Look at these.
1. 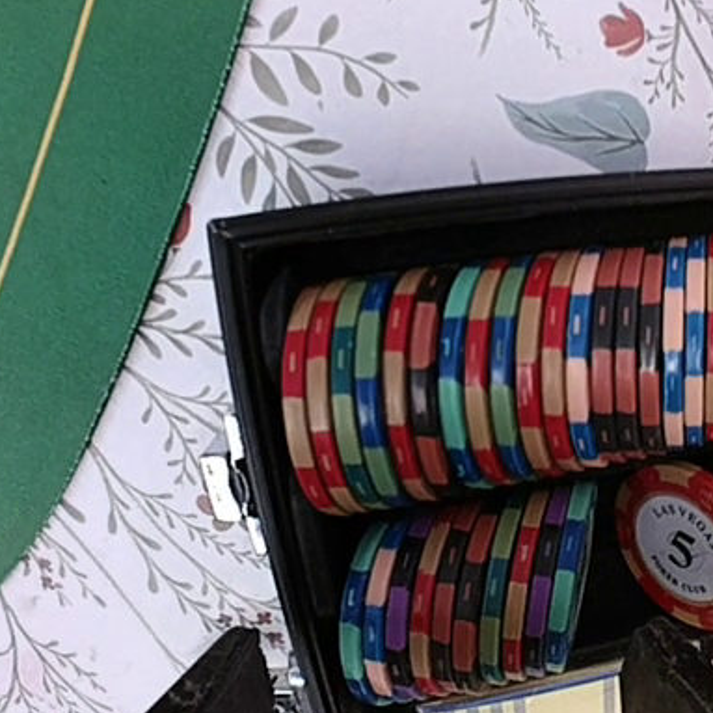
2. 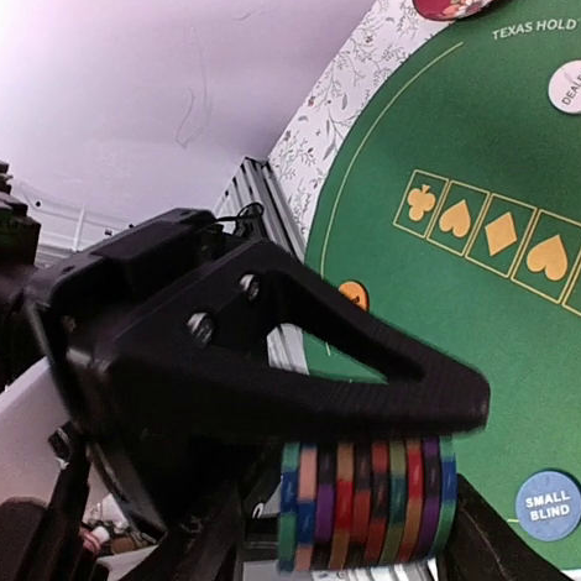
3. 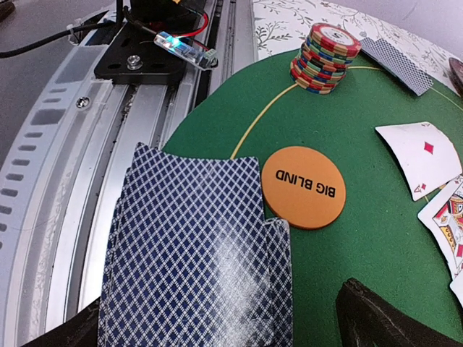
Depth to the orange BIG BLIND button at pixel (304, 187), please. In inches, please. 4.9
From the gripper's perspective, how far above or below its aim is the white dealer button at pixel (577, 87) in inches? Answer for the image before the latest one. up 4.3
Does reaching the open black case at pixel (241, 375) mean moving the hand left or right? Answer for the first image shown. left
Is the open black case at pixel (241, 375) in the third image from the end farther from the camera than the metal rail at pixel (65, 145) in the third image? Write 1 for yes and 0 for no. 0
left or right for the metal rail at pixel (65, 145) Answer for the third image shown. left
